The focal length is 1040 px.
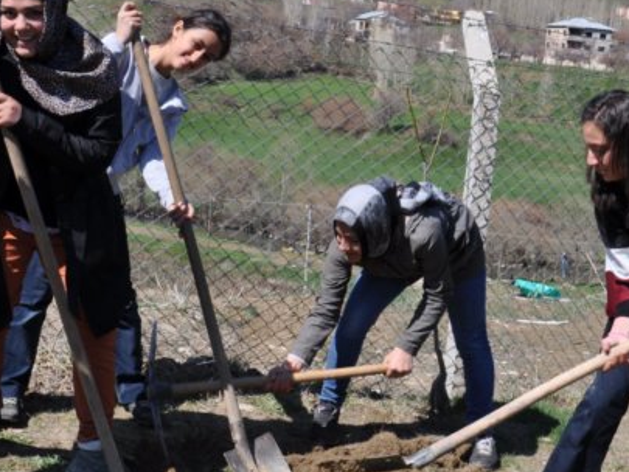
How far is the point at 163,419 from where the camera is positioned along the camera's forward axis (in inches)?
190

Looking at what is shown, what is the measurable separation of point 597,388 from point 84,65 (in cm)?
215

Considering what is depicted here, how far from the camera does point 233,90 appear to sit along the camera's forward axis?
680cm

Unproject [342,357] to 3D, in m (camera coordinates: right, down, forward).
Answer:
(0.13, 0.55, 4.68)

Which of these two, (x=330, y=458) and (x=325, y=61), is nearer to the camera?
(x=330, y=458)

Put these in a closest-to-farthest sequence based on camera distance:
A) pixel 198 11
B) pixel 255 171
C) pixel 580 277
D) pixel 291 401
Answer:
pixel 198 11
pixel 291 401
pixel 255 171
pixel 580 277

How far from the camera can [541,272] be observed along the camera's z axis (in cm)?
1365

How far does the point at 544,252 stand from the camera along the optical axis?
1489cm

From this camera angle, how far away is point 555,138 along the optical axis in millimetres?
7355

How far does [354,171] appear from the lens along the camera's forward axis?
46.0ft

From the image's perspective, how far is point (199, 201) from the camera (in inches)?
460

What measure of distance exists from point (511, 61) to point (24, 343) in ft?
10.5

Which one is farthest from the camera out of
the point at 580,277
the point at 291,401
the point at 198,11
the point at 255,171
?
the point at 580,277

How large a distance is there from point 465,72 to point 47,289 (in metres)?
2.53

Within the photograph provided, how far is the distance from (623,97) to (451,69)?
2.66 meters

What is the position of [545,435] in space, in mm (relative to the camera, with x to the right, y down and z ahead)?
(1169, 1010, 5199)

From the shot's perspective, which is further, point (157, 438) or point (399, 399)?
point (399, 399)

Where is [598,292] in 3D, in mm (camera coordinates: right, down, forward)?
(4301, 858, 15522)

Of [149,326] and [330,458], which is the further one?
[149,326]

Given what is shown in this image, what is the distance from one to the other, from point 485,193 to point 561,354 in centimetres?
387

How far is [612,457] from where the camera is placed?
5037 millimetres

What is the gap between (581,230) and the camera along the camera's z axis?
1669 centimetres

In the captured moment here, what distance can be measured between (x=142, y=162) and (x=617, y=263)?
197cm
